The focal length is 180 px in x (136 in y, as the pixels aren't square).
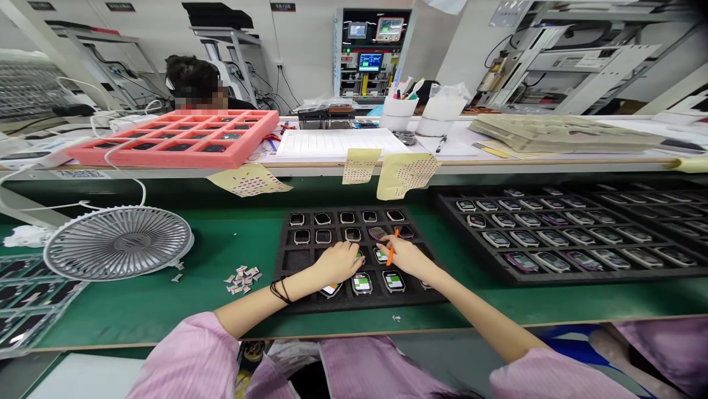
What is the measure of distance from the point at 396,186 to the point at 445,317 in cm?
35.4

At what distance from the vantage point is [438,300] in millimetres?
351

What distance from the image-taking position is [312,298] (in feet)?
1.066

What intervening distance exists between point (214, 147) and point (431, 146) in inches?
18.97

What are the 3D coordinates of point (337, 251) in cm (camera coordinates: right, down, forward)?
(-3.4, 13.8, 35.6)

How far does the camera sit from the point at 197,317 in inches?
8.80

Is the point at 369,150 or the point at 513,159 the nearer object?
the point at 369,150

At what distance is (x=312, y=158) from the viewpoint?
1.215ft

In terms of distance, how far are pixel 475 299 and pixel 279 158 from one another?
46.6 cm

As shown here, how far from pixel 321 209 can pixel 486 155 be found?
1.431 ft

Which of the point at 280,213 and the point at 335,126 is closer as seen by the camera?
the point at 280,213

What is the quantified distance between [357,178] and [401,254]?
0.751ft

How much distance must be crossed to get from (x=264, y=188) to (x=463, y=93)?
1.770ft

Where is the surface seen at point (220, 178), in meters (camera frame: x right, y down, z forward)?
(-0.296, -0.063, 0.362)

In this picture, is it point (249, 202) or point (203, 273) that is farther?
point (249, 202)

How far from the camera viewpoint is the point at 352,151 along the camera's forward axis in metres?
0.345

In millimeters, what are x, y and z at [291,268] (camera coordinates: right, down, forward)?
(-136, 199, 372)

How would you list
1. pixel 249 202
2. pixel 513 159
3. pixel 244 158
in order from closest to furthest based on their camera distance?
pixel 244 158 → pixel 513 159 → pixel 249 202

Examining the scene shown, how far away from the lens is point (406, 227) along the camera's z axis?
1.650 feet

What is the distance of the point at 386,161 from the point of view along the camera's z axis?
0.386 metres

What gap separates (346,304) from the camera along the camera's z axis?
0.319 m

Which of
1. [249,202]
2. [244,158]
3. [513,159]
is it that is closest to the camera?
[244,158]

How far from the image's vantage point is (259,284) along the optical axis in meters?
0.357
